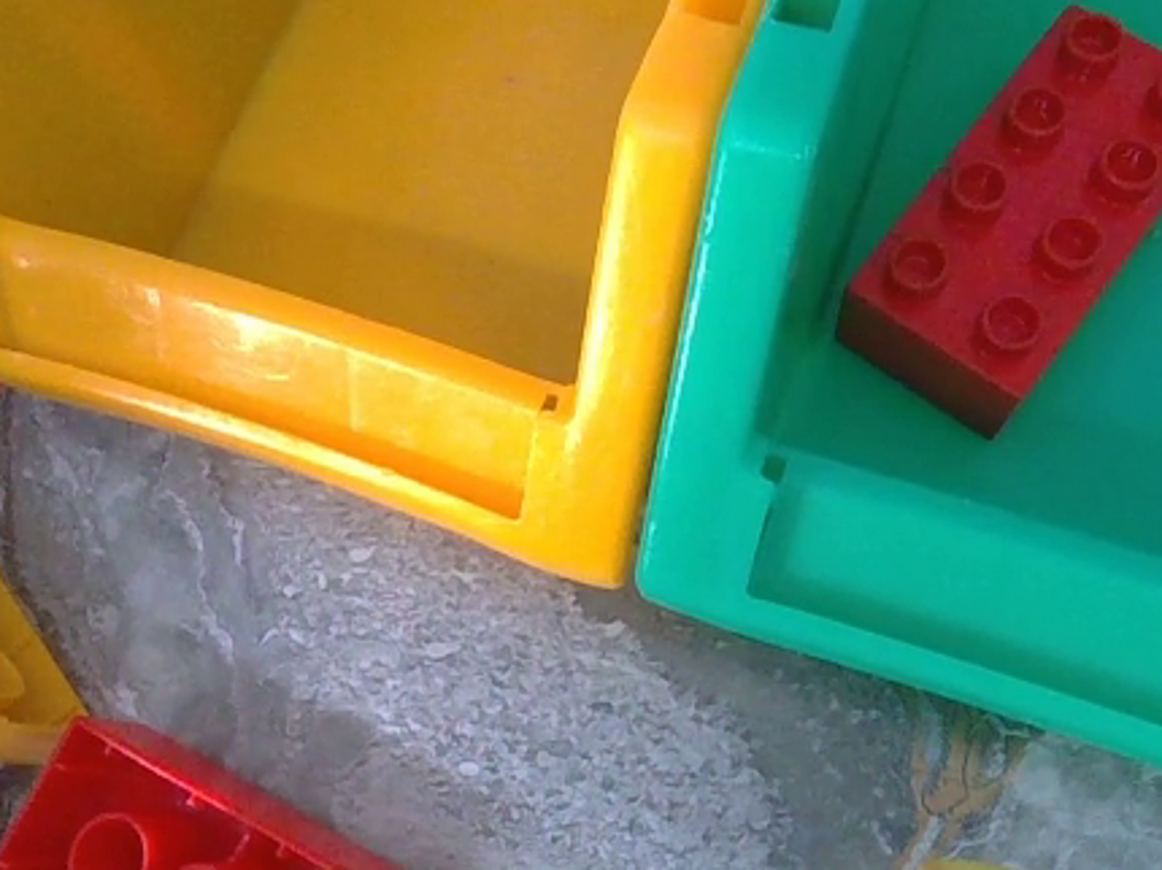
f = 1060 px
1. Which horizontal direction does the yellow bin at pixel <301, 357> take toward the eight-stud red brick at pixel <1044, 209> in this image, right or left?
Right
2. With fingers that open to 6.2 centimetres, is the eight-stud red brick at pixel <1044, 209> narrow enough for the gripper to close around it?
Yes
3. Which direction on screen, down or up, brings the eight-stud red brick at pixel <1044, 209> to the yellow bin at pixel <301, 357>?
Down
